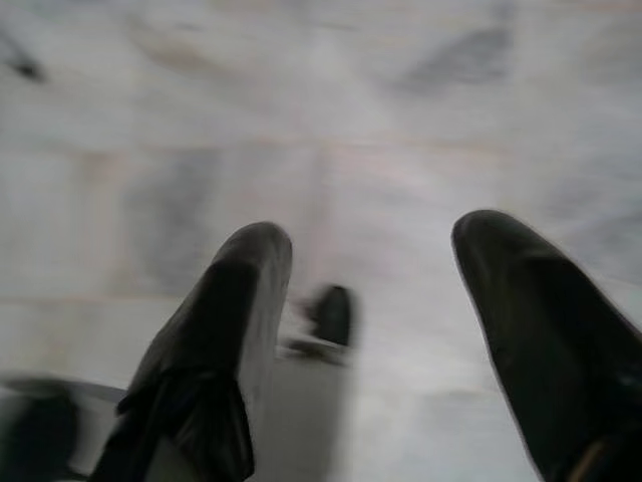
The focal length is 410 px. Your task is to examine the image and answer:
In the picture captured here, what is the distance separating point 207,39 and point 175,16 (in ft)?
0.249

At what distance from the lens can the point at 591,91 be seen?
2.428 ft

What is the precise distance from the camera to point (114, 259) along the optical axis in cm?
75.2

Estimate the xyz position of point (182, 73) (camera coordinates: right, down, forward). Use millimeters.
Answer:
(-250, -294, 745)

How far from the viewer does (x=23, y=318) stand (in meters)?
0.767

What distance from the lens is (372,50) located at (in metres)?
0.719

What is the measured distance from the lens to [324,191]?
67.3cm

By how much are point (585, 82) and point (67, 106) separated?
95.7 centimetres

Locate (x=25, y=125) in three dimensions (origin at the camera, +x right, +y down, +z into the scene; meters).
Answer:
(-0.557, -0.209, 0.777)

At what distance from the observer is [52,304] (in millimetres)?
763

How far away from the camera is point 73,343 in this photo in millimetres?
755

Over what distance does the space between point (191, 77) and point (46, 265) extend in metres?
0.442

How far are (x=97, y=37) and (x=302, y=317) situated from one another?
0.641 meters

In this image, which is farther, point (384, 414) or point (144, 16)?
point (144, 16)

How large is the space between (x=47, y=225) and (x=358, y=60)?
65.0 centimetres

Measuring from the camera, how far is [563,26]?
74.3 cm

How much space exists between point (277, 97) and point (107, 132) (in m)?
0.325

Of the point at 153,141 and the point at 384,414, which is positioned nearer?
the point at 384,414

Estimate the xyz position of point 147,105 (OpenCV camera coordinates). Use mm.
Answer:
(-315, -238, 752)

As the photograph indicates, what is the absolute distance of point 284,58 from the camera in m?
0.727
